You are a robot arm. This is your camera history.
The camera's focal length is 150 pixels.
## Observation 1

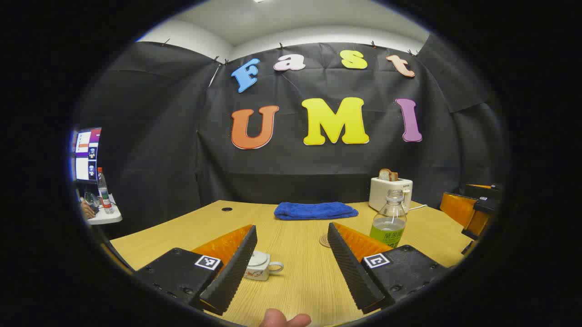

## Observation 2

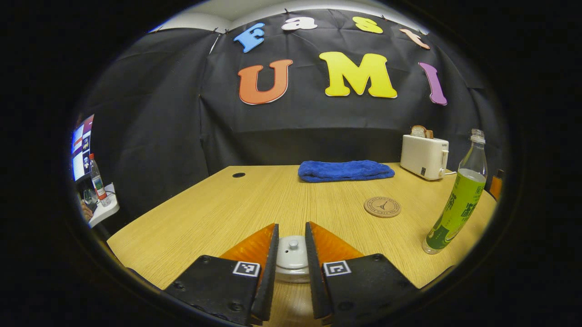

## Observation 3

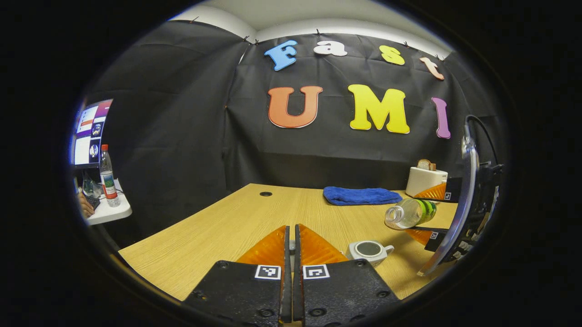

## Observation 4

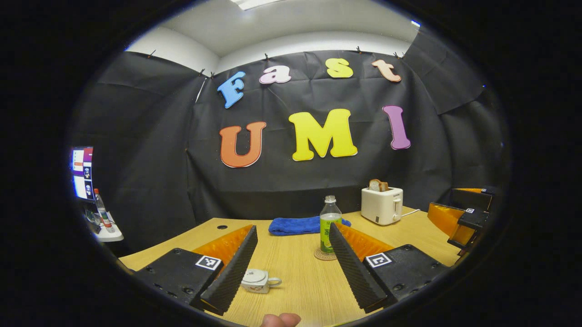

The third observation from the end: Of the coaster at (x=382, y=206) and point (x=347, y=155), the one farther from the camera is point (x=347, y=155).
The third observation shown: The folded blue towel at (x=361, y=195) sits 0.532 m from the camera.
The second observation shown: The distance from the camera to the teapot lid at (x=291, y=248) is 0.110 m.
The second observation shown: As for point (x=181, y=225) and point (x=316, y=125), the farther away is point (x=316, y=125).
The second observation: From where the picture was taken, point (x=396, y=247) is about 0.141 m away.
